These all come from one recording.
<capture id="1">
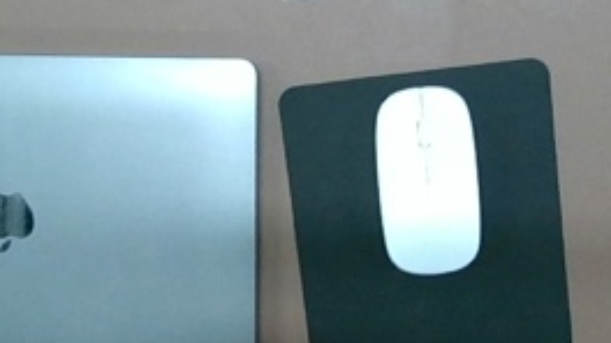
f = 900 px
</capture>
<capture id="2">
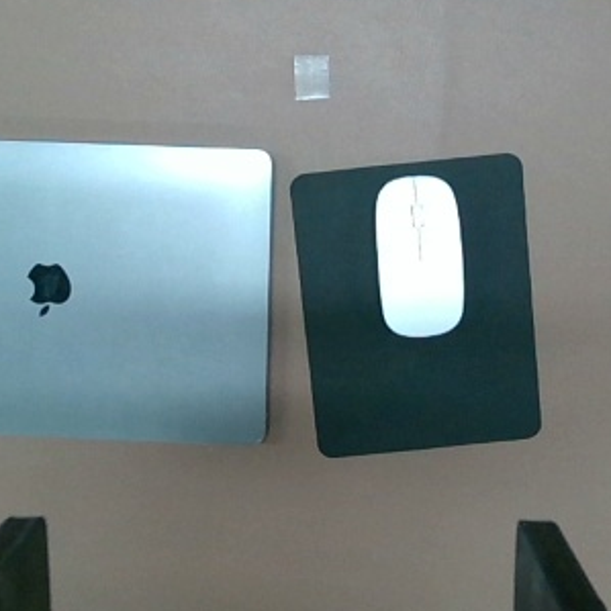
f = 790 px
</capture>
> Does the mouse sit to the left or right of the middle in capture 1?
Right.
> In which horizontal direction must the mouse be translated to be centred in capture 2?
Left.
